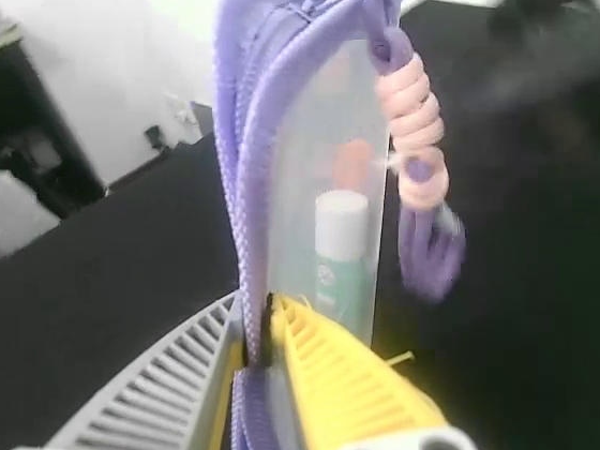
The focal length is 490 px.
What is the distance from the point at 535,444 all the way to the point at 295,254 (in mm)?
174

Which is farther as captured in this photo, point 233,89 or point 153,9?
point 153,9

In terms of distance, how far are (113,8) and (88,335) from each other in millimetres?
1406

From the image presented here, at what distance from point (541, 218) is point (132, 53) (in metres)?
1.507

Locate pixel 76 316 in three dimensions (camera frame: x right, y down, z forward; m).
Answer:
(-0.167, 0.069, 0.368)

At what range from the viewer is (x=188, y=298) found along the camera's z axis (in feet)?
1.172

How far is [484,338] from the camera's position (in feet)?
0.933

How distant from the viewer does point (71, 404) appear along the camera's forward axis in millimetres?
308

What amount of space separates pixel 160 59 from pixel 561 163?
4.709ft

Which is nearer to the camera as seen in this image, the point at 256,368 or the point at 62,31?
the point at 256,368

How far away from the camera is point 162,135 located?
1.743m

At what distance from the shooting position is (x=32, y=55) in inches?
55.22

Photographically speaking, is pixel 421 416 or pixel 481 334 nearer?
pixel 421 416

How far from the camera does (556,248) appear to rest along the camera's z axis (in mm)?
323

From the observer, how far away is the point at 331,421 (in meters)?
0.085

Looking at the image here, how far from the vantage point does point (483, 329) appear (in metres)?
0.288

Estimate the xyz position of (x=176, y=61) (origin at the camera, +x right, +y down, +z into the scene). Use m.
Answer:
(-0.384, -0.508, 1.519)
